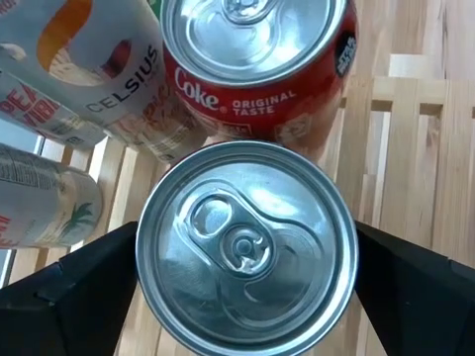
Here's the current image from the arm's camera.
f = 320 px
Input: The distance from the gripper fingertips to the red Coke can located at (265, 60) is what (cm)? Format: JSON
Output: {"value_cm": 5.7}
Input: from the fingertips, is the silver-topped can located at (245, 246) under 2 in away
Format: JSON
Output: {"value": true}
